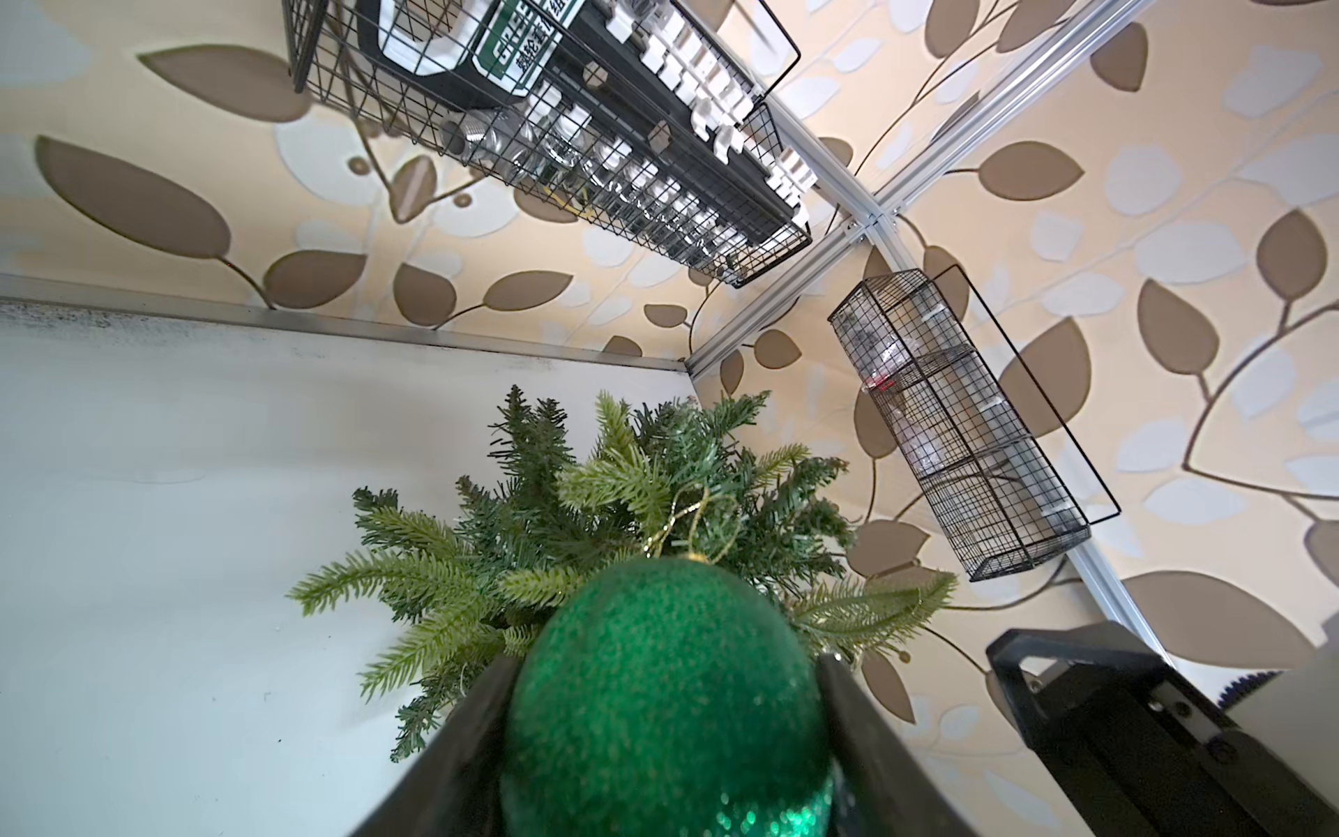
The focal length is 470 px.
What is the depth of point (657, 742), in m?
0.064
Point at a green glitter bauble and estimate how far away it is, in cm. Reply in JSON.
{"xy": [667, 734], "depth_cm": 6.4}
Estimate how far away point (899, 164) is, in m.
0.680
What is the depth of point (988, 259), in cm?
64.6
